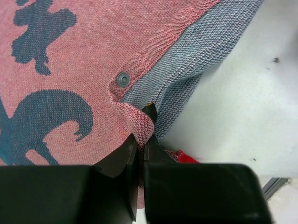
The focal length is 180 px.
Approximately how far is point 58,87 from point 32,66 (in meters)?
0.042

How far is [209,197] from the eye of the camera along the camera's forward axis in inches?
1.21

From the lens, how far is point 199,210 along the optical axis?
0.030 m

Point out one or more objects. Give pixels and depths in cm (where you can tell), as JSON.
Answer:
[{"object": "snap button", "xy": [123, 79]}, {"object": "pillowcase", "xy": [69, 56], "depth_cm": 18.9}]

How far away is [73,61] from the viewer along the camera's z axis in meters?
0.188

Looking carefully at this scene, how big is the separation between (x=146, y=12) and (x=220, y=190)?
0.173m

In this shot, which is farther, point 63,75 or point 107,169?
point 63,75

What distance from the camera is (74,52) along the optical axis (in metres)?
0.188

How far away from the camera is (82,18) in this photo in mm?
185

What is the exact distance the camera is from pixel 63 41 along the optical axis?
0.191 metres

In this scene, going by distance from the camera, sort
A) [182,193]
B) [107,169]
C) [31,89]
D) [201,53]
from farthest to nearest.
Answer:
1. [31,89]
2. [201,53]
3. [107,169]
4. [182,193]

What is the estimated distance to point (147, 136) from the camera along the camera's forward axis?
0.125 metres

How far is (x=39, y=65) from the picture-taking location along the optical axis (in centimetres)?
20.0

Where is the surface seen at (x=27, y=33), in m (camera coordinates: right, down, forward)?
(-0.139, -0.092, 0.204)

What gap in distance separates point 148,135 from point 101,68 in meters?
0.094

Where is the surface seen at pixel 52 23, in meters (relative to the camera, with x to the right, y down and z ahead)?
(-0.106, -0.098, 0.195)

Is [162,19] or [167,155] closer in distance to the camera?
[167,155]

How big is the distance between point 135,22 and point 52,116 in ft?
0.437
